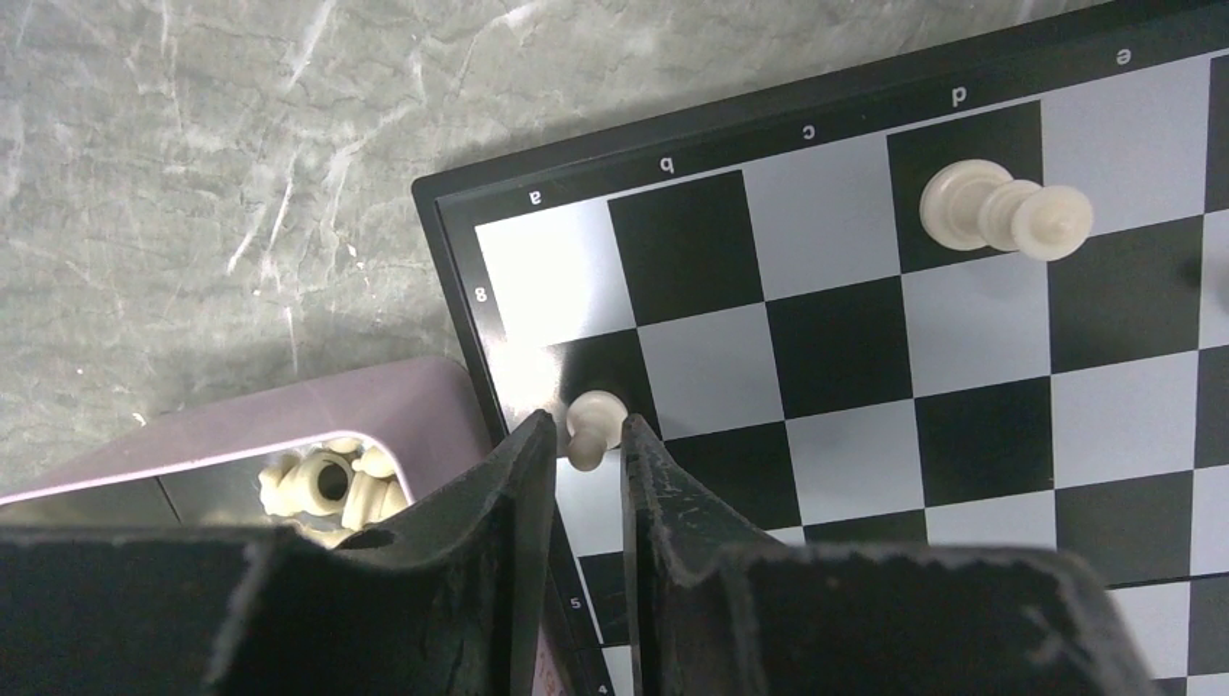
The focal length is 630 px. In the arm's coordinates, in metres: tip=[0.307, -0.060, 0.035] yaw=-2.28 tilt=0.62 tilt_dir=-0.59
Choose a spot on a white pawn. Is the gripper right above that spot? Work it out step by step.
White pawn: pixel (594, 412)
Spot straight below the gripper: (591, 413)
Offset right in the image ≈ 0.001 m
Offset up in the image ≈ 0.000 m
Image right, in the arm's axes = (cos(yaw), sin(yaw)) = (cos(-2.28), sin(-2.28)) = (-0.651, -0.759)
Image up, in the arm's axes = (-sin(yaw), cos(yaw)) = (0.759, -0.651)
Move = offset right * image right + offset up * image up = 0.001 * (-0.651, -0.759) + 0.000 * (0.759, -0.651) = (-0.001, -0.001) m
Target = tip + move = (0.307, -0.060) + (-0.001, -0.001) = (0.306, -0.061) m
Length of the move = sqrt((-0.001)^2 + (-0.001)^2) = 0.001 m
Lined up (within 0.02 m)? 0.001 < 0.02, so yes
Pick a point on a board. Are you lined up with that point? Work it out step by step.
Board: pixel (906, 390)
Spot straight below the gripper: (591, 413)
Offset right in the image ≈ 0.078 m
Offset up in the image ≈ 0.008 m
Image right, in the arm's axes = (cos(yaw), sin(yaw)) = (cos(-2.28), sin(-2.28)) = (-0.651, -0.759)
Image up, in the arm's axes = (-sin(yaw), cos(yaw)) = (0.759, -0.651)
Move = offset right * image right + offset up * image up = 0.078 * (-0.651, -0.759) + 0.008 * (0.759, -0.651) = (-0.045, -0.064) m
Target = tip + move = (0.307, -0.060) + (-0.045, -0.064) = (0.262, -0.124) m
Length of the move = sqrt((-0.045)^2 + (-0.064)^2) = 0.078 m
Lined up (within 0.02 m)? 0.078 >= 0.02, so no
